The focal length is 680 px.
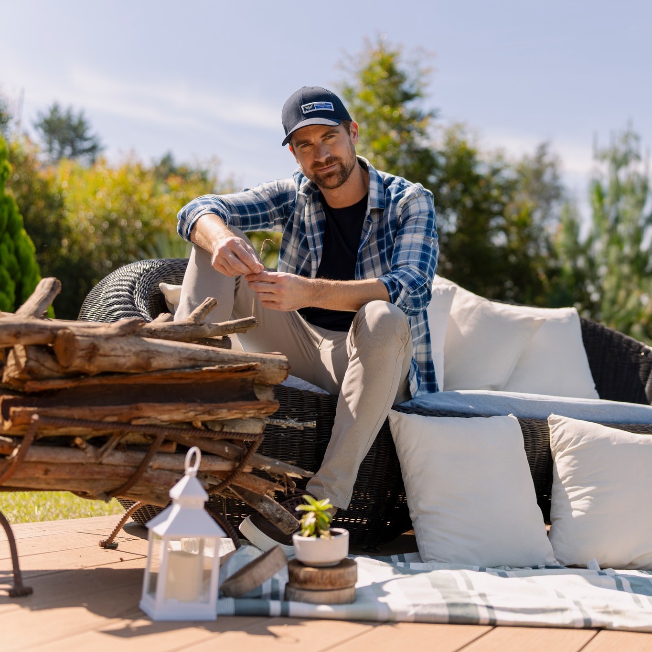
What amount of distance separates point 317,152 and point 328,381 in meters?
0.77

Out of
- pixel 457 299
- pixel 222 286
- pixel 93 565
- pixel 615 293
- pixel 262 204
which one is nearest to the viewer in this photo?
pixel 93 565

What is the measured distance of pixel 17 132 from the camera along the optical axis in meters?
7.96

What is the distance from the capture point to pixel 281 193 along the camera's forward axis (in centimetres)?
250

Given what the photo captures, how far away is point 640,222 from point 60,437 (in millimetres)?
7743

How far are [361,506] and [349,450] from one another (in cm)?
30

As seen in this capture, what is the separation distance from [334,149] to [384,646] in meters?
1.58

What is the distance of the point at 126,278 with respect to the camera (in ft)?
7.95

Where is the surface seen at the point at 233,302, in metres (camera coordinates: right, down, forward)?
(-0.29, -0.08, 2.17)

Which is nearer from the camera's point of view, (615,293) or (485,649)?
(485,649)

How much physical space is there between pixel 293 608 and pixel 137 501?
0.60 m

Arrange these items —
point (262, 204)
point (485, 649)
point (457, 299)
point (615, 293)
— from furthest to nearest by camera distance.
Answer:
1. point (615, 293)
2. point (457, 299)
3. point (262, 204)
4. point (485, 649)

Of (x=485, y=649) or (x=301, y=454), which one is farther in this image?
(x=301, y=454)

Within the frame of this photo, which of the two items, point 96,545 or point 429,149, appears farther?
point 429,149

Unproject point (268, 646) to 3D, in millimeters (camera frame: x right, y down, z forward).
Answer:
(-102, 573, 1223)

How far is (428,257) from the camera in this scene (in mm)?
2186

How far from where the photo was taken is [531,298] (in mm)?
8289

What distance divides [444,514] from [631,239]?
6.83m

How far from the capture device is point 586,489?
6.88 ft

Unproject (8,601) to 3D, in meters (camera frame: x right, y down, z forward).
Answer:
(-0.64, 0.56, 1.39)

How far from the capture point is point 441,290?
3.09 m

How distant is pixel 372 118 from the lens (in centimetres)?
812

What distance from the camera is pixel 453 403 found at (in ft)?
7.37
